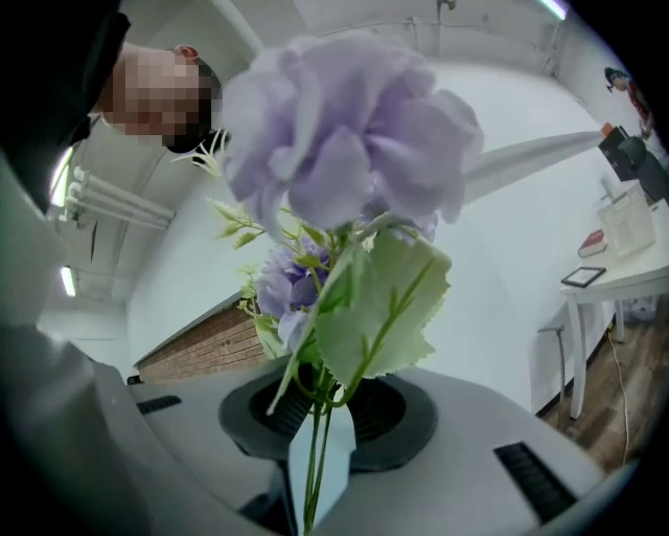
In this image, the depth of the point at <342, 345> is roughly 63 mm.
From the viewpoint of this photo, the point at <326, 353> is 63 mm away.
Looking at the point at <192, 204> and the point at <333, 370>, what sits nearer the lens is the point at <333, 370>.
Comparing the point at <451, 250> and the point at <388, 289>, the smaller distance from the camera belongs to the point at <388, 289>.
